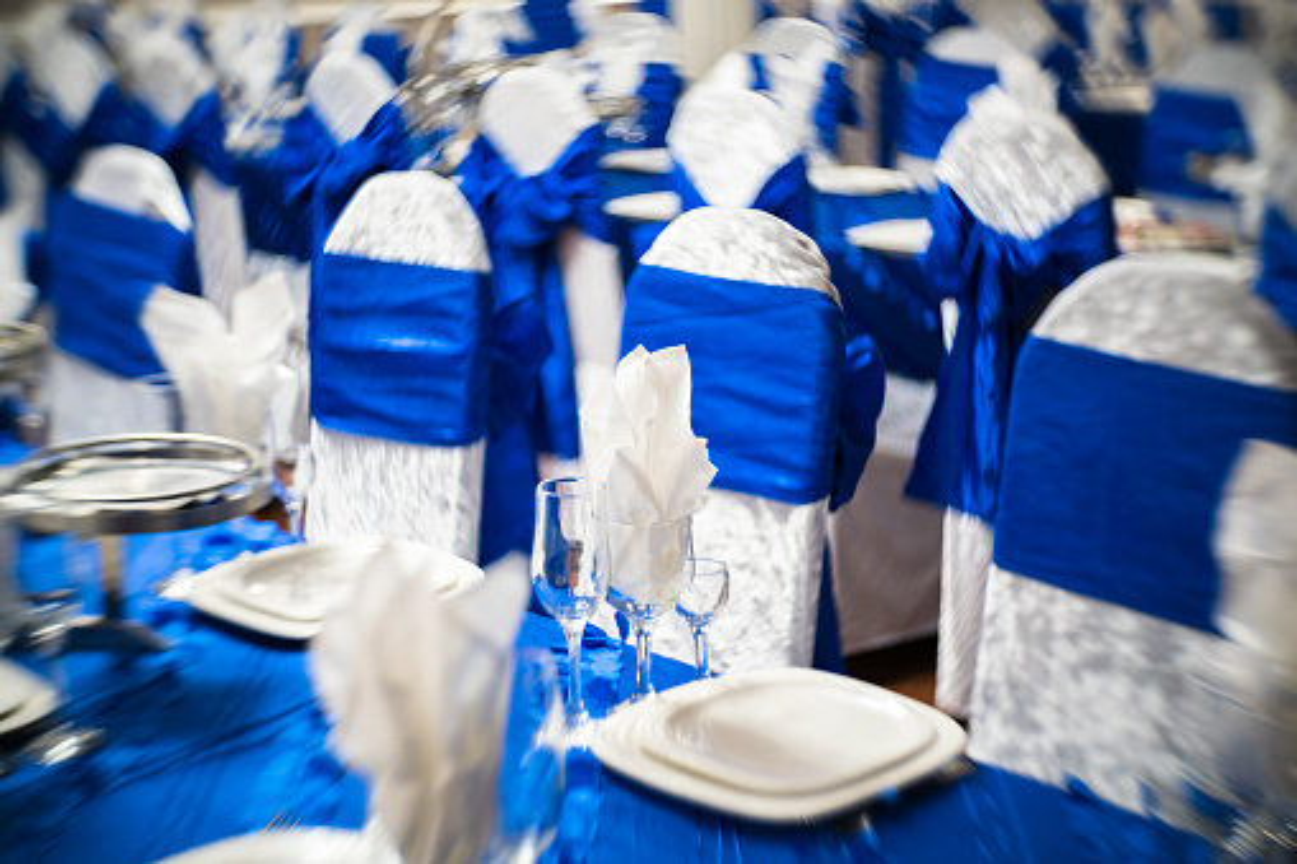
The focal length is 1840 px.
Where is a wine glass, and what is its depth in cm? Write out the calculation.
Position in the image: (569, 569)
Opposite edges: (564, 477), (579, 732)
Apparent size = sqrt((579 - 564)^2 + (732 - 477)^2) = 255 px
Actual size ≈ 20.5 cm
Depth = focal length * actual size / apparent size = 1840 * 20.5 / 255 = 147.9 cm
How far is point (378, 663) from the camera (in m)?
1.163
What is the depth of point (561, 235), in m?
2.667
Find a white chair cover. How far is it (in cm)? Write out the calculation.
Position in the image: (1020, 205)
Opposite edges: (949, 709), (1030, 67)
Apparent size = sqrt((1030 - 949)^2 + (709 - 67)^2) = 647 px
Actual size ≈ 77.4 cm
Depth = focal length * actual size / apparent size = 1840 * 77.4 / 647 = 220.1 cm
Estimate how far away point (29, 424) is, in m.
1.914
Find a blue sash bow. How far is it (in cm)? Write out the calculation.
Position in the image: (989, 337)
Opposite edges: (941, 503), (1081, 207)
Apparent size = sqrt((1081 - 941)^2 + (503 - 207)^2) = 327 px
Actual size ≈ 41.2 cm
Depth = focal length * actual size / apparent size = 1840 * 41.2 / 327 = 231.8 cm
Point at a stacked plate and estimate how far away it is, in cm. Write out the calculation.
Position in the image: (778, 742)
Opposite edges: (594, 745), (964, 740)
Apparent size = sqrt((964 - 594)^2 + (745 - 740)^2) = 370 px
Actual size ≈ 28.5 cm
Depth = focal length * actual size / apparent size = 1840 * 28.5 / 370 = 141.7 cm
